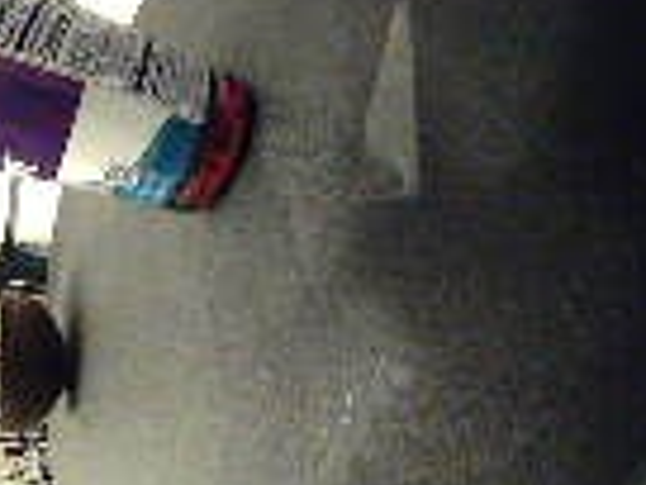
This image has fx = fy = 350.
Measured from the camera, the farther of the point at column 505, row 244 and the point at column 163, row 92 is the point at column 163, row 92.
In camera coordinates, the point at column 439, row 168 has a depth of 79 millimetres.
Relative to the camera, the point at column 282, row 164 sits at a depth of 122 millimetres.
